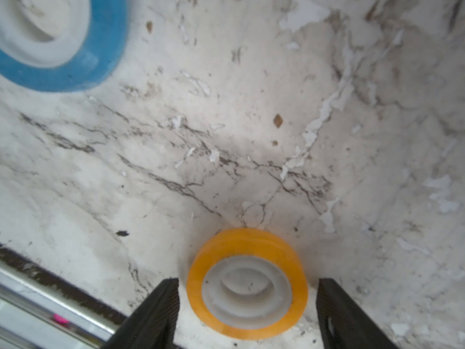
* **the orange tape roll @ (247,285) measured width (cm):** 5.2
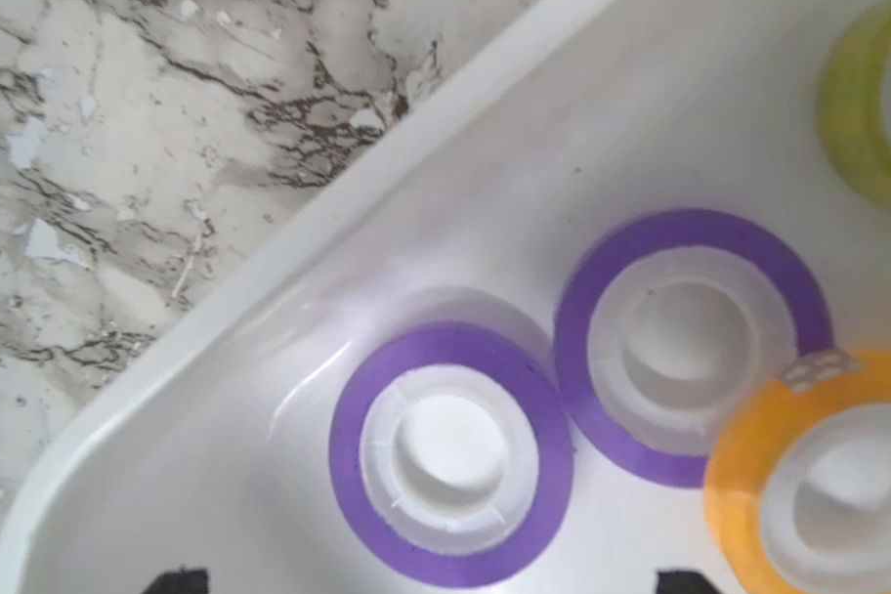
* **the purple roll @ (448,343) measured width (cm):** 5.4
